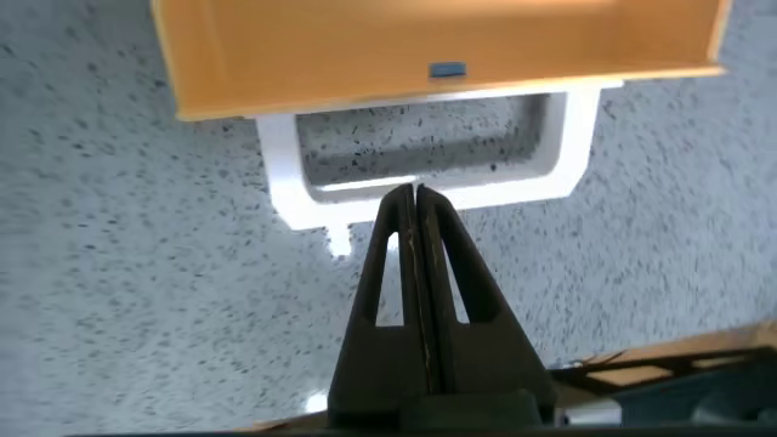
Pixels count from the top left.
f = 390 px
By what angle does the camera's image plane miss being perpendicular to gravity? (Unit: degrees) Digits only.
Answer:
25
